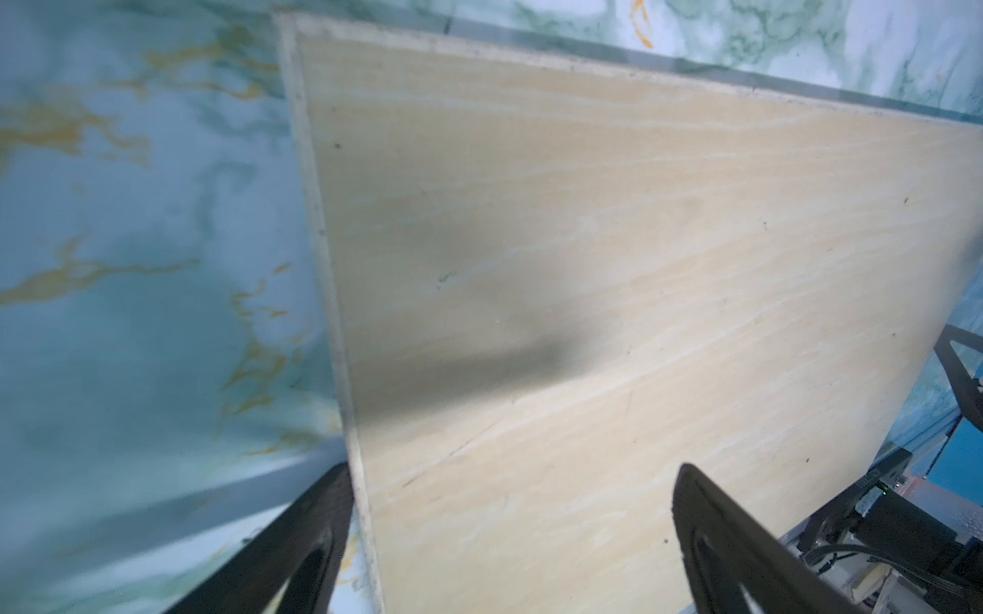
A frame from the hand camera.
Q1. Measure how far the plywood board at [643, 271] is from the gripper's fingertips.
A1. 7.3 centimetres

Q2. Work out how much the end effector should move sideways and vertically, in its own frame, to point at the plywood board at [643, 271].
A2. right 4.4 centimetres, up 4.2 centimetres

